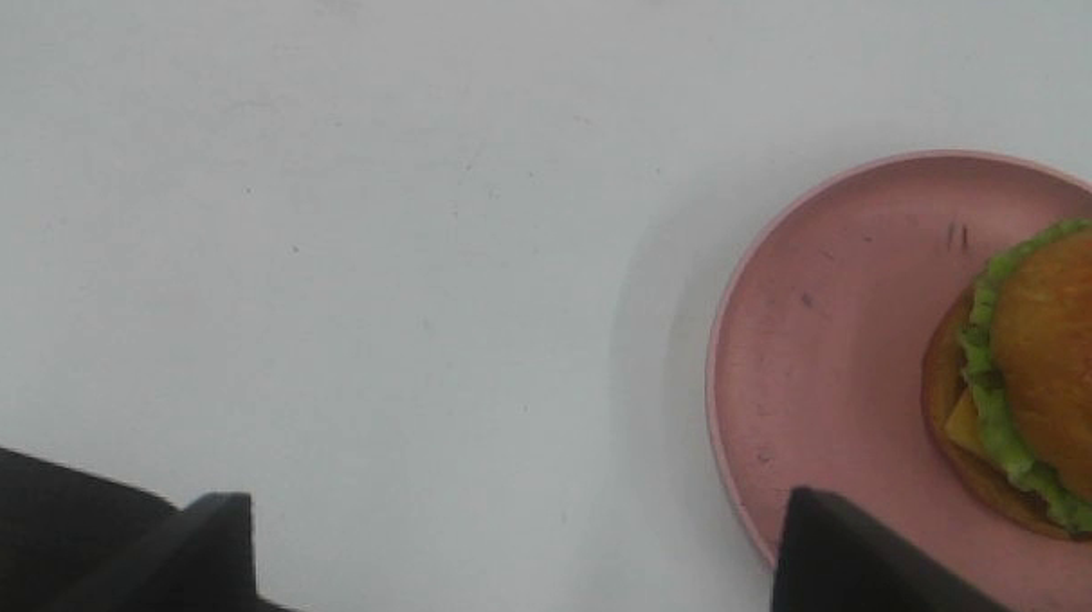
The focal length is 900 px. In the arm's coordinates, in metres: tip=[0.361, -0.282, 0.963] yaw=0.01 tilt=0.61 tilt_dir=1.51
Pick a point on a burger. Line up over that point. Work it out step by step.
Burger: at (1024, 380)
Going straight down, the gripper lands at: (472, 547)
Error right in the image ≈ 0.166 m
Error up in the image ≈ 0.050 m
Image right, in the arm's axes = (cos(yaw), sin(yaw)) = (cos(0.01), sin(0.01)) = (1.000, 0.010)
Image up, in the arm's axes = (-sin(yaw), cos(yaw)) = (-0.010, 1.000)
Move = error right · image right + error up · image up = 0.166 · (1.000, 0.010) + 0.050 · (-0.010, 1.000) = (0.166, 0.052) m
New position = tip + move = (0.361, -0.282) + (0.166, 0.052) = (0.527, -0.230) m
Distance to move = √(0.166² + 0.052²) = 0.174 m
Lined up already (within 0.02 m)? 0.174 ≥ 0.02, so no
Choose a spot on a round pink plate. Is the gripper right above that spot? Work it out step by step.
Round pink plate: at (820, 359)
Going straight down, the gripper lands at: (472, 547)
Error right in the image ≈ 0.133 m
Error up in the image ≈ 0.071 m
Image right, in the arm's axes = (cos(yaw), sin(yaw)) = (cos(0.01), sin(0.01)) = (1.000, 0.010)
Image up, in the arm's axes = (-sin(yaw), cos(yaw)) = (-0.010, 1.000)
Move = error right · image right + error up · image up = 0.133 · (1.000, 0.010) + 0.071 · (-0.010, 1.000) = (0.132, 0.072) m
New position = tip + move = (0.361, -0.282) + (0.132, 0.072) = (0.493, -0.210) m
Distance to move = √(0.132² + 0.072²) = 0.150 m
Lined up (within 0.02 m)? 0.150 ≥ 0.02, so no
